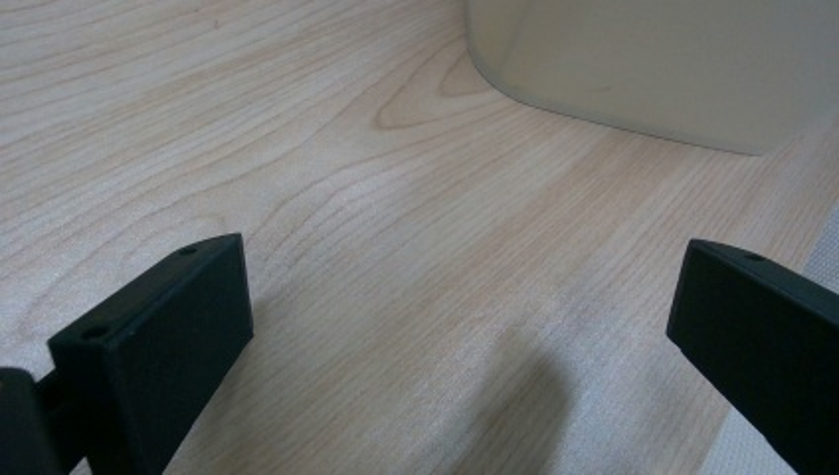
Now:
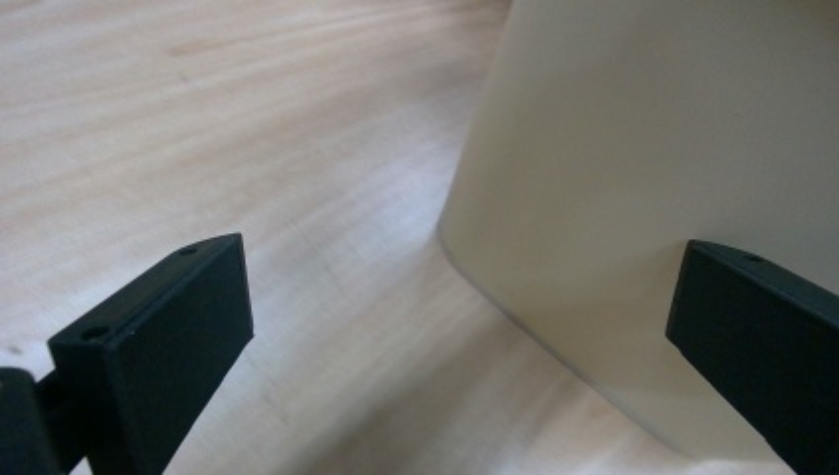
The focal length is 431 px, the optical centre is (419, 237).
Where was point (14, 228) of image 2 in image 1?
out of view
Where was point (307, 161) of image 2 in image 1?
out of view
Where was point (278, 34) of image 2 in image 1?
out of view
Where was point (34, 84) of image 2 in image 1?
out of view
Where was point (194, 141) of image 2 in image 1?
out of view
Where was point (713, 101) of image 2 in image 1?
out of view
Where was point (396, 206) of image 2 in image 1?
out of view
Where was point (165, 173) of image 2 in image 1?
out of view
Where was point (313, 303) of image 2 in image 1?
out of view
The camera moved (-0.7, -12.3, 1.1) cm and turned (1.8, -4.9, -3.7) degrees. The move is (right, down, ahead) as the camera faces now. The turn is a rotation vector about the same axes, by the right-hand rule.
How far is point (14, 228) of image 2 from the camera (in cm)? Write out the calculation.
Match in image 1: out of view, so can't triangulate
Depth by eye ≈ 14.5 cm
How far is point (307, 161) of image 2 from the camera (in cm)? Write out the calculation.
Match in image 1: out of view, so can't triangulate
Depth by eye ≈ 18.0 cm
